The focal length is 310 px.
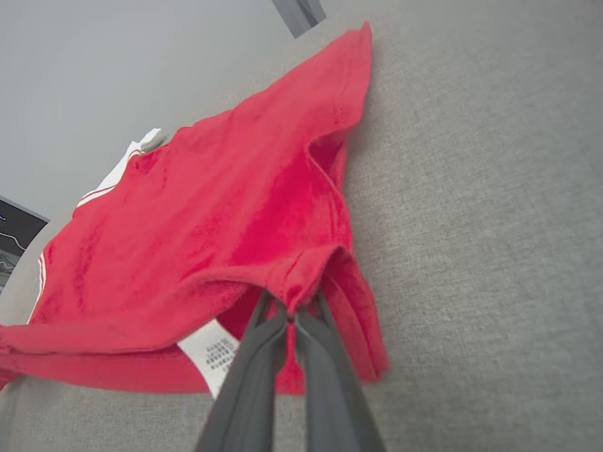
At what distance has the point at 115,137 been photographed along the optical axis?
0.751 meters

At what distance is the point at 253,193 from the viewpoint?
0.618 feet

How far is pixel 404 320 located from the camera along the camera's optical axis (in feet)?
0.405

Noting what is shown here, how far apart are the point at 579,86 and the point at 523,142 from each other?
0.034 meters

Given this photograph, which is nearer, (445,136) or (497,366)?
(497,366)

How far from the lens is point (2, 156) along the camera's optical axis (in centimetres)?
76.8

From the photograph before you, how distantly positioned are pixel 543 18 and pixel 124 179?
0.383 m

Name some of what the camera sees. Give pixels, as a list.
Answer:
- red hem (293, 282)

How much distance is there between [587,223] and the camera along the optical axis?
11.0 cm

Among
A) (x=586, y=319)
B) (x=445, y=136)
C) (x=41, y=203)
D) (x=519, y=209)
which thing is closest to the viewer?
(x=586, y=319)

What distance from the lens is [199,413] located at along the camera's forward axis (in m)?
0.153

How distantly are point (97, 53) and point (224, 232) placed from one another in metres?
0.641

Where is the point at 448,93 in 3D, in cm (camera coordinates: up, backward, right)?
(6.9, -17.0, 7.7)

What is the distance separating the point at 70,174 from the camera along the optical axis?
0.834m

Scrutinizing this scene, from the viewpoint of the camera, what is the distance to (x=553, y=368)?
96 mm

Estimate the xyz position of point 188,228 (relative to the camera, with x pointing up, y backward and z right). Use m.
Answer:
(-0.002, -0.218, -0.081)

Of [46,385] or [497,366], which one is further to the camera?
[46,385]

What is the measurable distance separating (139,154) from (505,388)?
0.391 metres
